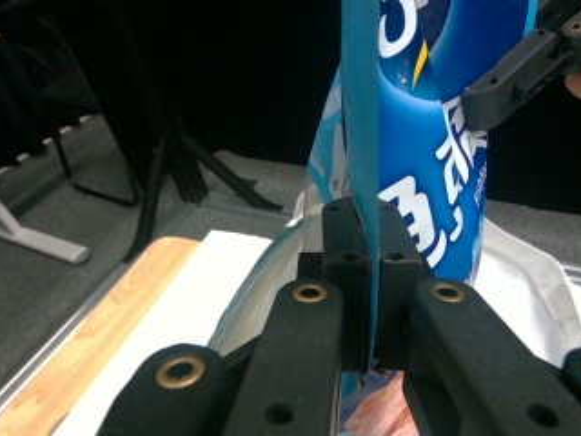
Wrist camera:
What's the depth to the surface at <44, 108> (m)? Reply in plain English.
That's 2.04 meters.

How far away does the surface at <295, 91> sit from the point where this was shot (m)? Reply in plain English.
Close to 1.35 meters.

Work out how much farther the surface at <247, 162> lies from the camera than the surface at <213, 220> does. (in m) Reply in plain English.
About 0.24 meters.

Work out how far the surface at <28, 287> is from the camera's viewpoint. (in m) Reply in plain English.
Close to 1.40 meters.

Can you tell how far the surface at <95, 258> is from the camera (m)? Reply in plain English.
1.46 meters, roughly.

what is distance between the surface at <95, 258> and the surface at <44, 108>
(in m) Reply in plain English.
approx 1.04 meters

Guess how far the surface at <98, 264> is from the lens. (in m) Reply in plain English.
1.44 meters, roughly.

